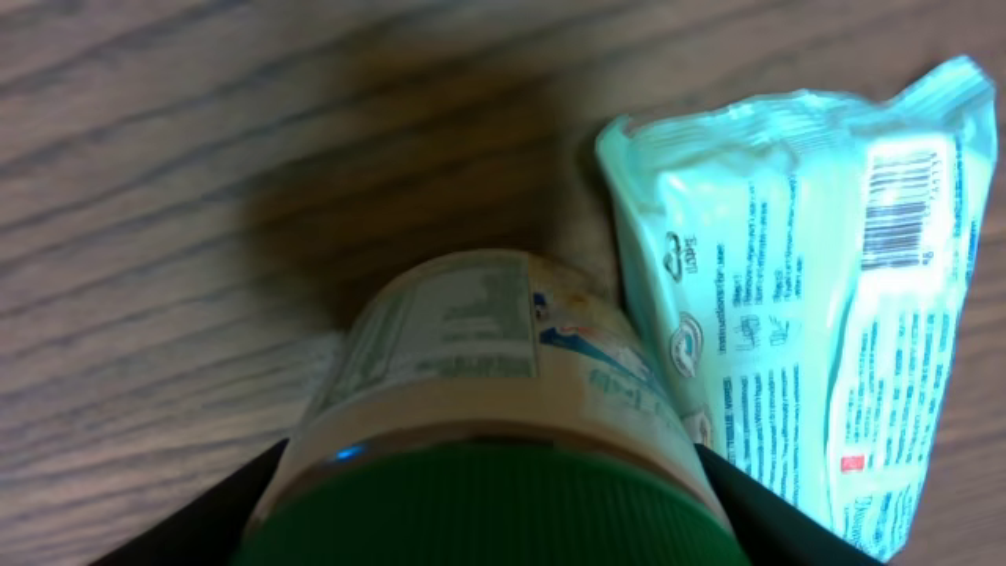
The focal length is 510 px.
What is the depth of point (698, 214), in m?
0.097
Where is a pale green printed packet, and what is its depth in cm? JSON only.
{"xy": [802, 197], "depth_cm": 9.7}
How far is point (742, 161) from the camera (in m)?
0.097
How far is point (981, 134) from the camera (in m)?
0.101
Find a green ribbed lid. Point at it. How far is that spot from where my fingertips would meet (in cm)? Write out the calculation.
Where the fingertips would meet: at (497, 468), depth ≈ 9.5 cm
Green ribbed lid: at (456, 503), depth ≈ 5.2 cm
Ahead = object depth − fingertip depth = 5.2 − 9.5 = -4.3 cm
Right of the fingertips ≈ -0.4 cm
Down from the fingertips ≈ -1.2 cm
Straight-line distance = √(ahead² + right² + down²) = √((-4.3)² + (-0.4)² + (-1.2)²) = 4.5 cm
